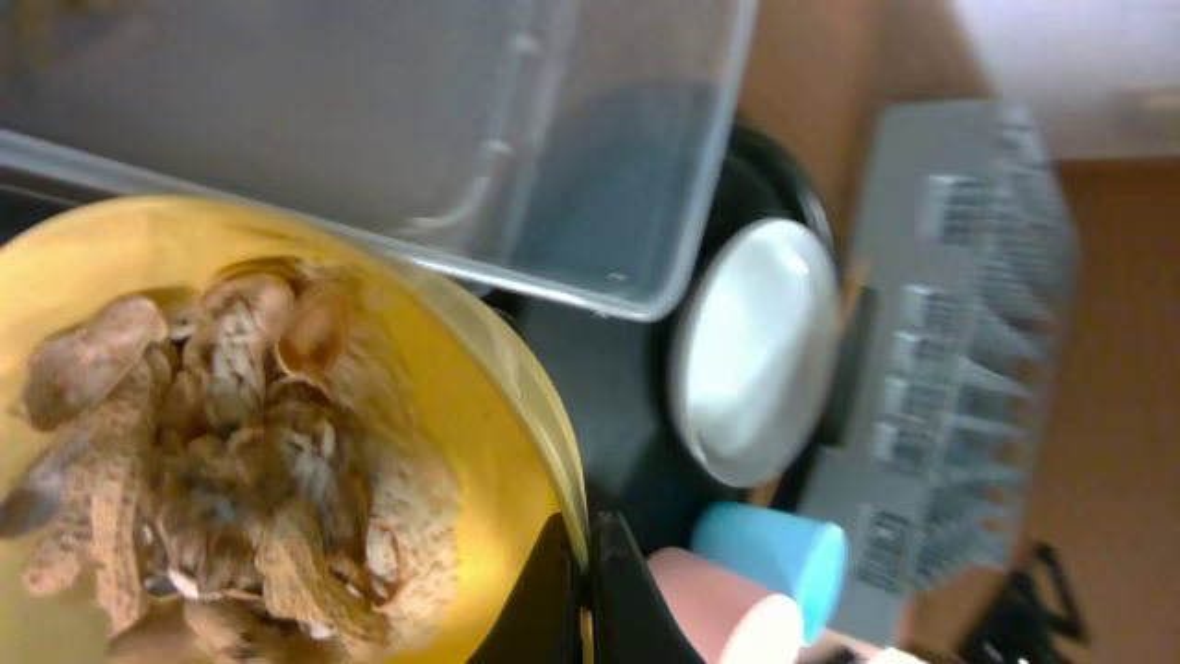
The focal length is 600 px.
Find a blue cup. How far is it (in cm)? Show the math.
Pixel: (777, 546)
Endpoints: (721, 503), (837, 597)
Apparent span = sqrt((837 - 721)^2 + (597 - 503)^2) = 149 px
Physical span: about 9.8 cm
Distance from the camera = focal length * physical span / apparent span = 600 * 9.8 / 149 = 39.5 cm
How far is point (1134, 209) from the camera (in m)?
0.852
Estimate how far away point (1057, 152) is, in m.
0.918
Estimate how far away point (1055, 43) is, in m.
0.653
